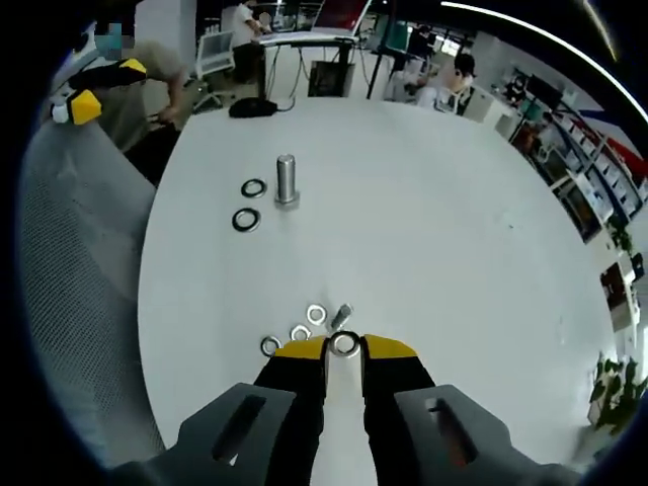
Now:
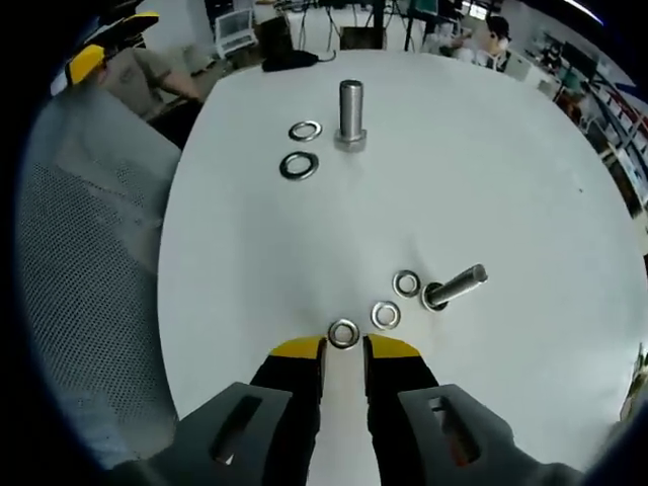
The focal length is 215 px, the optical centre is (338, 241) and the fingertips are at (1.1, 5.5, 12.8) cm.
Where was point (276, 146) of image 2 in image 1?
[231, 198]
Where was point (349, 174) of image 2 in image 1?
[284, 229]
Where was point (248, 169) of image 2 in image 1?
[209, 218]
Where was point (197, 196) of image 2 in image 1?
[170, 236]
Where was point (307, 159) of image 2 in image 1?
[252, 215]
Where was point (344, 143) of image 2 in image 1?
[281, 203]
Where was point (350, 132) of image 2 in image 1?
[286, 195]
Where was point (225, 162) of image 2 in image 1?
[191, 208]
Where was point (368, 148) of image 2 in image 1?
[301, 206]
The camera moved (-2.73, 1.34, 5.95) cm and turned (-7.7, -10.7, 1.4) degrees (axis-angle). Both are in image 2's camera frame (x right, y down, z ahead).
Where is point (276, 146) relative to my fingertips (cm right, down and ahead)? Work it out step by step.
Same point in image 1: (231, 198)
Lens distortion: too large to triangulate
Estimated depth ≈ 19.5 cm
Right of the camera ≈ -6.2 cm
Down from the camera ≈ -9.6 cm
From the fingertips = (right, down, depth) − fingertips = (-6.2, -9.6, 19.5) − (1.1, 5.5, 12.8) = (-7.3, -15.1, 6.7) cm
If I closed now, would that point be between the fingertips? no
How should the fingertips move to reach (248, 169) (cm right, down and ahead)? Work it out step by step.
Same point in image 1: (209, 218)
Lens distortion: too large to triangulate
Estimated depth ≈ 18.4 cm
Right of the camera ≈ -8.6 cm
Down from the camera ≈ -6.9 cm
From the fingertips = (right, down, depth) − fingertips = (-8.6, -6.9, 18.4) − (1.1, 5.5, 12.8) = (-9.7, -12.4, 5.6) cm
If I closed now, would that point be between the fingertips? no
